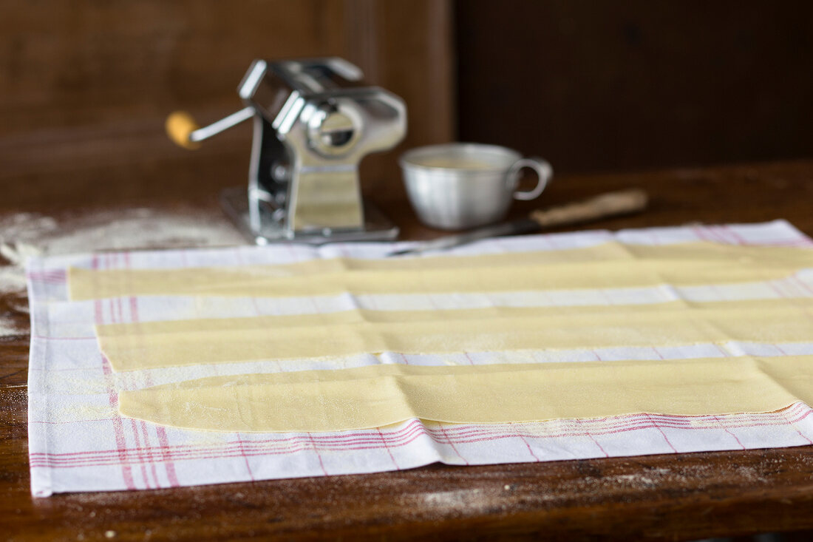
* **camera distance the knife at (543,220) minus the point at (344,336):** 0.213m
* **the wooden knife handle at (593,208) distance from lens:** 1.246m
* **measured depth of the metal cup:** 1.192m
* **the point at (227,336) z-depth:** 1.002m
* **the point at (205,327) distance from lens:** 1.015m
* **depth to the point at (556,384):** 0.953m
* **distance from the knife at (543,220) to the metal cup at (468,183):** 0.079m
